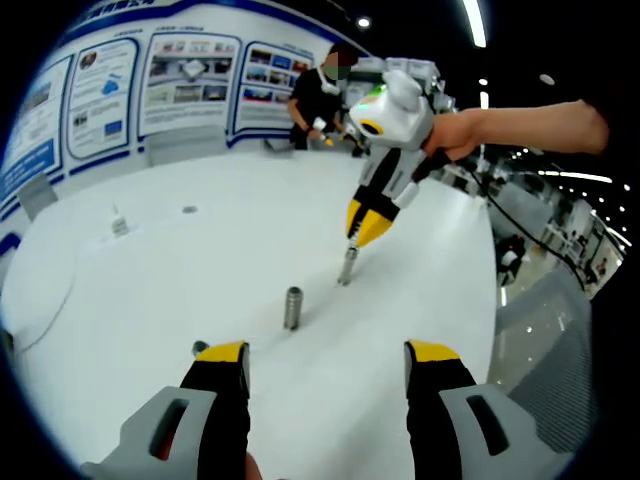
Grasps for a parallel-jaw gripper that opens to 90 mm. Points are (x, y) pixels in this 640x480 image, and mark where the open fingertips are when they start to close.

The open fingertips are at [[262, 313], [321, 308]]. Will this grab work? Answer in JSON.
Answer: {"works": true}

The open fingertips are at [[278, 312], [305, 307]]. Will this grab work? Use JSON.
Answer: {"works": true}

